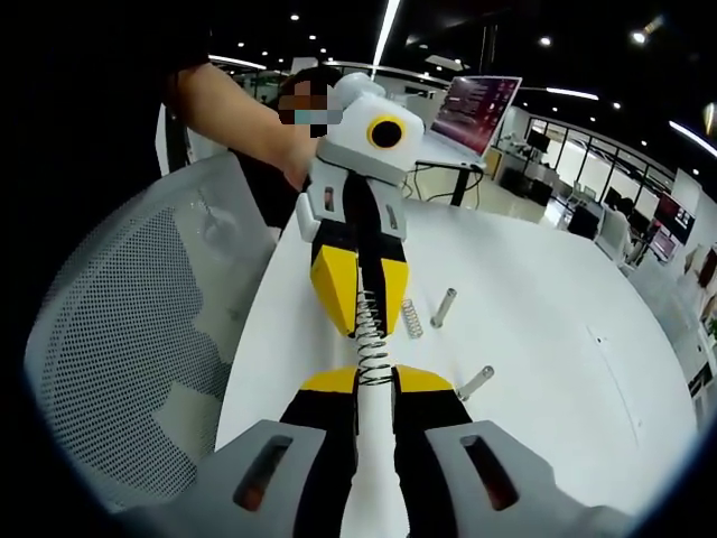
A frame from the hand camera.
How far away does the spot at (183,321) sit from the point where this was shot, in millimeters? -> 181mm
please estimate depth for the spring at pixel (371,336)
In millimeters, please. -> 124mm
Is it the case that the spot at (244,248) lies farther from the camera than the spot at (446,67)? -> No
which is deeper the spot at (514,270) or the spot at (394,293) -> The spot at (514,270)
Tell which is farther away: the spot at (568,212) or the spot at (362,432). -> The spot at (568,212)
